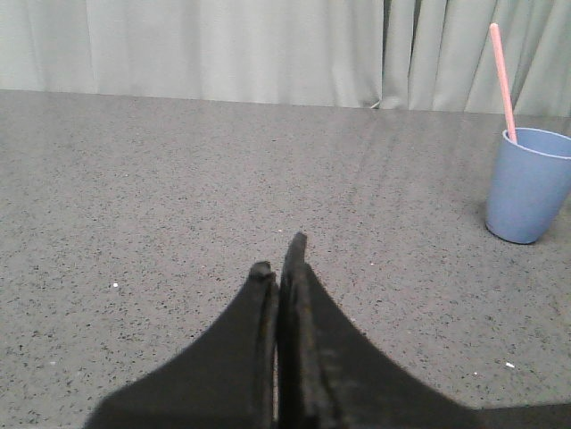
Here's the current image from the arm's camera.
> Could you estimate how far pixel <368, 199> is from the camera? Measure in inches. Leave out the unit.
20.6
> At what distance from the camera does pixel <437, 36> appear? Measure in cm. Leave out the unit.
80.6
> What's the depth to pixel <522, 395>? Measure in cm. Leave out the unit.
29.9
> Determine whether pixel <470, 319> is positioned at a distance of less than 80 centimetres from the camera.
yes
